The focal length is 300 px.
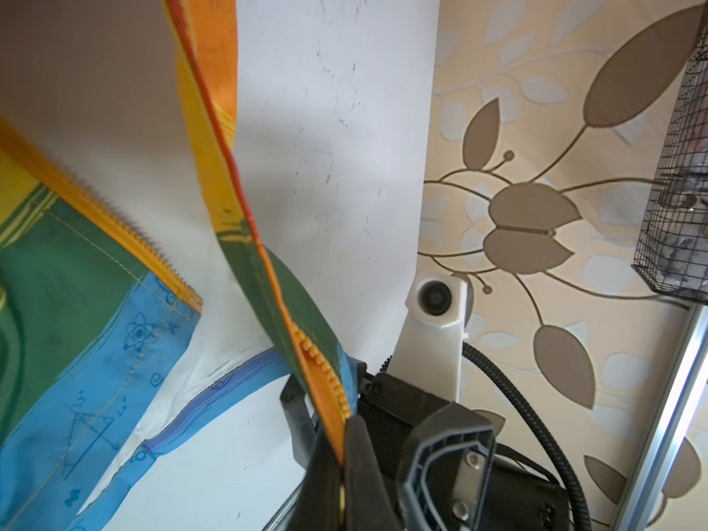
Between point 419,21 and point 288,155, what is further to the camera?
point 419,21

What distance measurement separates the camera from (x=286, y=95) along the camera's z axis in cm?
24.1

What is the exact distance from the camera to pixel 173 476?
0.21 meters

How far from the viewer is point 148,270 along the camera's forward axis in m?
0.16

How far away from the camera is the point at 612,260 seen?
0.48 meters

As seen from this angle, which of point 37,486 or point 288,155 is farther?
point 288,155

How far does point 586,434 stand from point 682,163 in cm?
45.4

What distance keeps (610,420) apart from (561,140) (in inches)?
17.74

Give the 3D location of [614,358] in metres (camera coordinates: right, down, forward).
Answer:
(0.429, 0.144, 0.506)

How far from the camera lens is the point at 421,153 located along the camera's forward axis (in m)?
0.50

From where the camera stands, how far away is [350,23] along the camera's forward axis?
0.29 meters

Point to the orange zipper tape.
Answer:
(322,372)

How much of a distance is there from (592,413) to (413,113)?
573mm

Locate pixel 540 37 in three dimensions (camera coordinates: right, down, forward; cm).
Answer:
(28.6, -32.9, 46.7)

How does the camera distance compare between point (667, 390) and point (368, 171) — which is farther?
point (667, 390)

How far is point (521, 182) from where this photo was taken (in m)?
0.52

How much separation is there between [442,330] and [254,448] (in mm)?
209

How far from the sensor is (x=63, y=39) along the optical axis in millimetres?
122
